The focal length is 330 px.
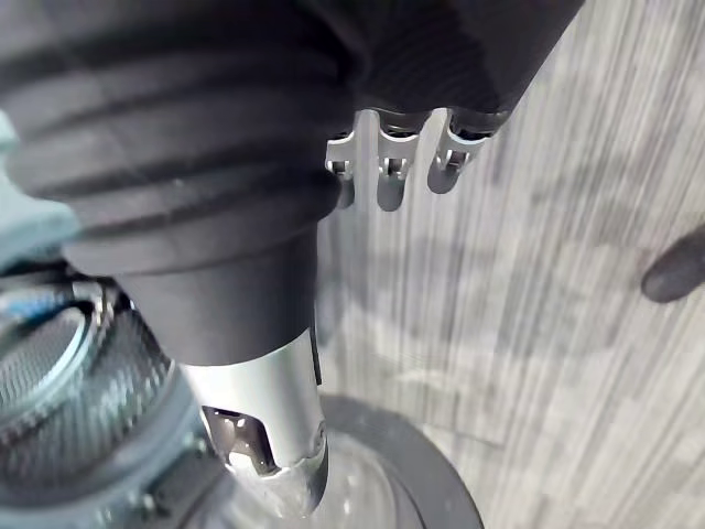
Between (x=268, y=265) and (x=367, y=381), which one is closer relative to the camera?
(x=268, y=265)

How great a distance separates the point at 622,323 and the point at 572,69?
0.376m

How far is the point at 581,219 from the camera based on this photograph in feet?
1.590

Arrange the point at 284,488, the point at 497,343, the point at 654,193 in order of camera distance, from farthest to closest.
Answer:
1. the point at 497,343
2. the point at 654,193
3. the point at 284,488

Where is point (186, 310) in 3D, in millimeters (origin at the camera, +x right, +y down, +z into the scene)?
(-30, 6, 63)

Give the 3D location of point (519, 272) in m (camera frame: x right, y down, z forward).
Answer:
(0.286, -0.005, 0.546)

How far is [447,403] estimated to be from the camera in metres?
0.706

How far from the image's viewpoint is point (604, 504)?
0.642m

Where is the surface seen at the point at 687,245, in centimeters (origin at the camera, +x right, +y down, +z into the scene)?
(46.4, -4.1, 44.4)

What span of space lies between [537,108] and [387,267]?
335 mm

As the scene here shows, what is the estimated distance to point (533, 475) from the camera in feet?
2.240

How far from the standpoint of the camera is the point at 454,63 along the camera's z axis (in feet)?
0.233

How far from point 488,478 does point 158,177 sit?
0.898 meters

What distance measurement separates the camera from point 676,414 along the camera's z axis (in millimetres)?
529

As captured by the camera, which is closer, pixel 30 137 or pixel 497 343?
pixel 30 137

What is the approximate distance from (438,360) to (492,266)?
22.9 cm

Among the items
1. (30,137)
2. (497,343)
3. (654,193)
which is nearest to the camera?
(30,137)

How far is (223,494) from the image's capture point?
16.70 inches

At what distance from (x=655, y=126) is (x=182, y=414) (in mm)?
732

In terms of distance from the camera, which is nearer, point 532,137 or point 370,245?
point 532,137

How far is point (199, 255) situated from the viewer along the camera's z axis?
0.185 feet

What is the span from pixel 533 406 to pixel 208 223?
73.1cm

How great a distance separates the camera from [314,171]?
0.201 feet
